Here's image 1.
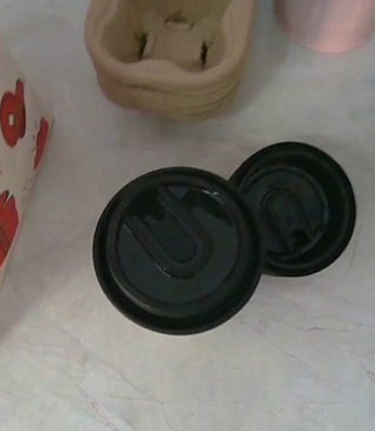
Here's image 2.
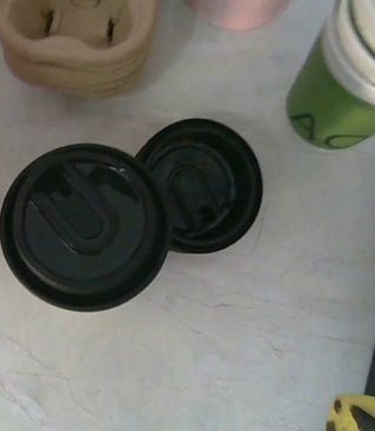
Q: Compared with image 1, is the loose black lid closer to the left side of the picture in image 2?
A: Yes
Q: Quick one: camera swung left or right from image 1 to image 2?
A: Right
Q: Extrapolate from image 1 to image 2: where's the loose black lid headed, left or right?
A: Left
